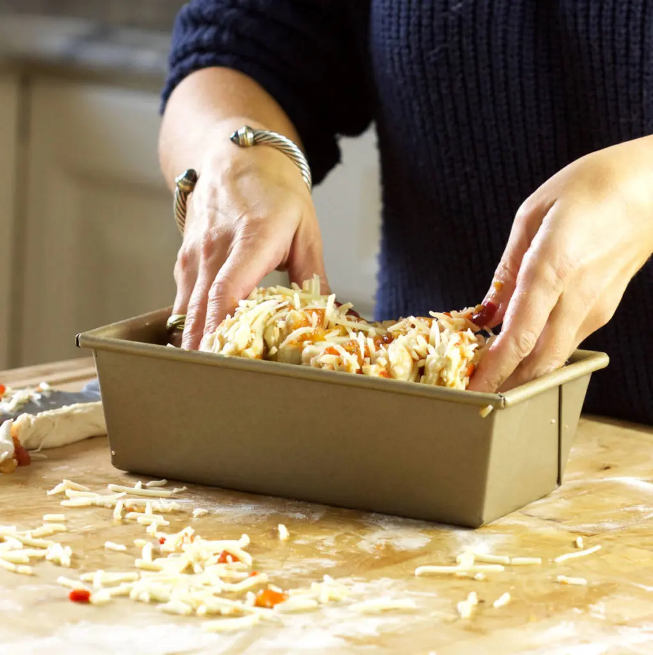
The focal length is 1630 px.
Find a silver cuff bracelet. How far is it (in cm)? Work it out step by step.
Position in the image: (243, 142)
Edges: (174, 198), (292, 142)
Apparent size = √((292 − 174)² + (198 − 142)²) = 131 px
Real size ≈ 7.0 cm
Distance from the camera = focal length × real size / apparent size = 1630 × 7.0 / 131 = 87.1 cm
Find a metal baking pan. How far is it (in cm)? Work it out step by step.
Position in the image: (332, 430)
Edges: (104, 399), (568, 454)
Apparent size = √((568 − 104)² + (454 − 399)²) = 467 px
Real size ≈ 21.0 cm
Distance from the camera = focal length × real size / apparent size = 1630 × 21.0 / 467 = 73.3 cm
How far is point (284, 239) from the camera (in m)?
0.829
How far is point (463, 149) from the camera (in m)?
0.934
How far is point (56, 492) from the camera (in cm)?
75.0
